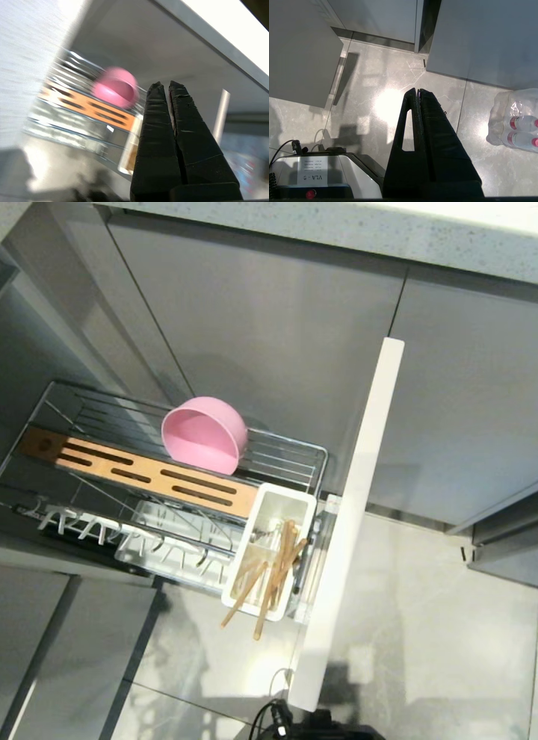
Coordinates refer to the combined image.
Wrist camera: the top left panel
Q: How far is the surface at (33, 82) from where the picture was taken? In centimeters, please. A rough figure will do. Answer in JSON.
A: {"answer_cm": 23}
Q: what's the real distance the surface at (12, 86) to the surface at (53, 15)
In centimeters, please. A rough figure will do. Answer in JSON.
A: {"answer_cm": 9}
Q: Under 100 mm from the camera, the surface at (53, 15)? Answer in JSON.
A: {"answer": false}
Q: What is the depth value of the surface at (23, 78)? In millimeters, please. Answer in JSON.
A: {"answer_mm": 226}
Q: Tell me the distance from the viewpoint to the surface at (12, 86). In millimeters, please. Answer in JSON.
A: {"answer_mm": 220}
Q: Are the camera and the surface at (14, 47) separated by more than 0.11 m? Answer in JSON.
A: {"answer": true}
